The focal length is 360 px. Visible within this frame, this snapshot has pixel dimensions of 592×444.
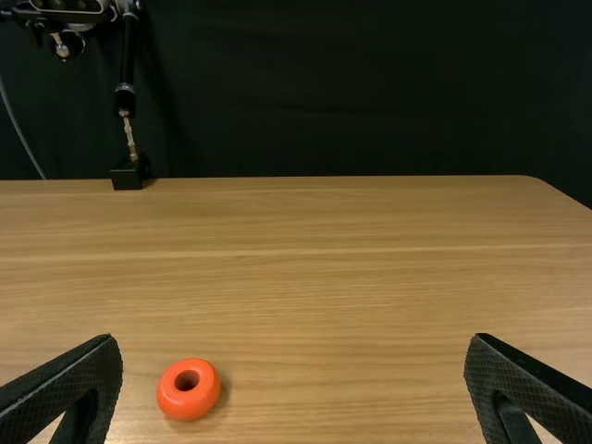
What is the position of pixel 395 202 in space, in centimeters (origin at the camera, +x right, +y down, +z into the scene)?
(15.8, -3.3, 54.1)

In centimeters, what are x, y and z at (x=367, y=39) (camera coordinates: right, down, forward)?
(13.2, -31.3, 60.5)

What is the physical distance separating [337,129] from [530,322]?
18.02 inches

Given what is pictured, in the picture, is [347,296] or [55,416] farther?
[347,296]

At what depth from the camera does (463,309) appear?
341mm

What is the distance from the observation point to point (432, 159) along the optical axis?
27.31 inches

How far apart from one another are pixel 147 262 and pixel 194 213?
0.396 feet

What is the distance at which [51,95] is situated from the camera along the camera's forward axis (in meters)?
0.655

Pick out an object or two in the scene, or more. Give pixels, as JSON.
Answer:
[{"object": "orange ring", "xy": [187, 389]}]

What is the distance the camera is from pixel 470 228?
1.555ft

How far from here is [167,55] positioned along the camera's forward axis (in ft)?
2.051

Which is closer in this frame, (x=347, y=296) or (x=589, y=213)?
(x=347, y=296)

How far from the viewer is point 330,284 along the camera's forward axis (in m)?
0.374

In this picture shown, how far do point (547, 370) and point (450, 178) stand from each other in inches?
24.20

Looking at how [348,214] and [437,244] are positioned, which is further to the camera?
[348,214]

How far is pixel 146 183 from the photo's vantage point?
1.964 feet

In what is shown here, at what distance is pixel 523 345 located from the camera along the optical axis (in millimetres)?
302

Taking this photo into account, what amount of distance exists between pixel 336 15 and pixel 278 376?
1.861ft
